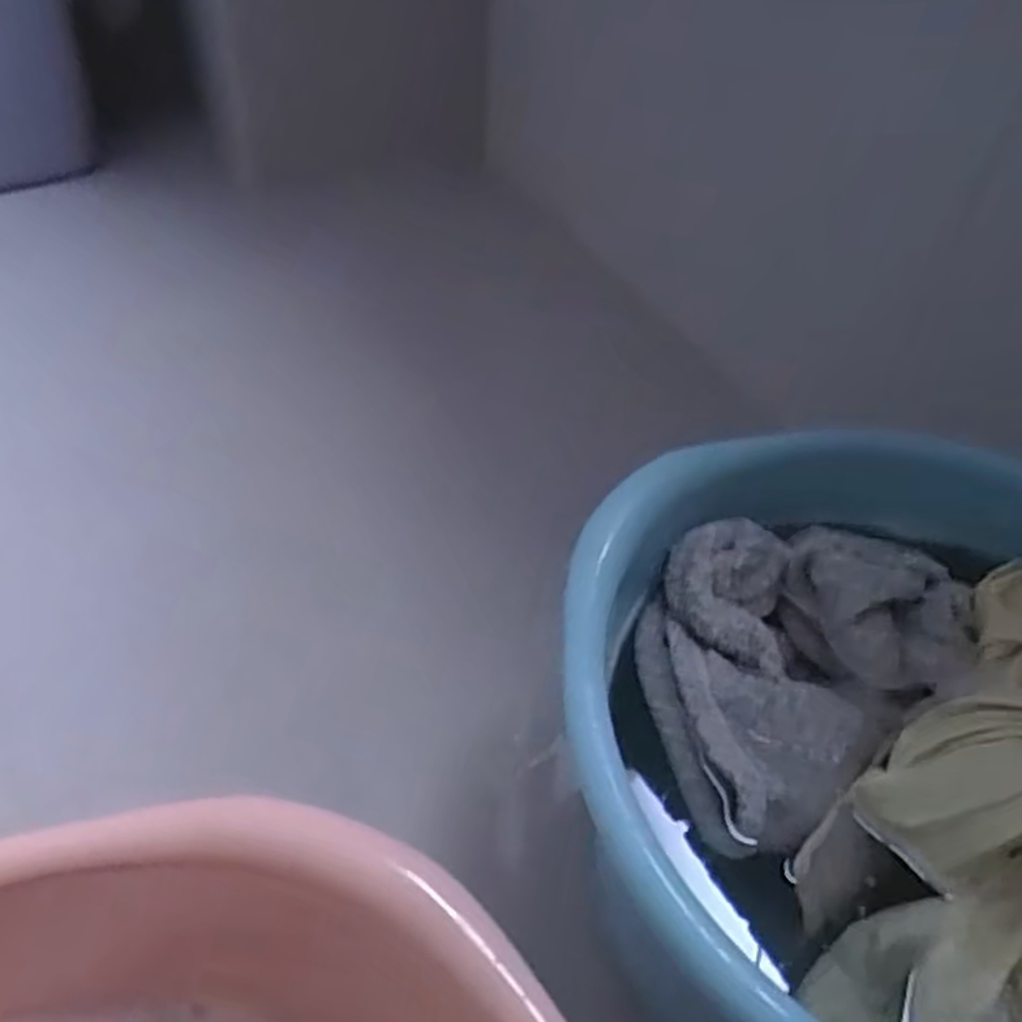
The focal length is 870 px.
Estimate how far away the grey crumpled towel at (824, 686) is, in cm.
39.5
